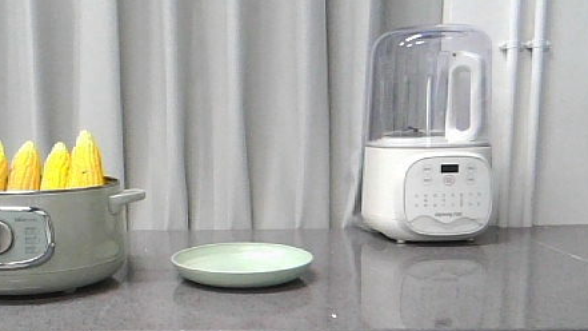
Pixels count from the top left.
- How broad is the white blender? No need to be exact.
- The white blender is approximately 21 centimetres in width.
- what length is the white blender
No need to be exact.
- Judging from the image, the white blender is about 36 centimetres long.
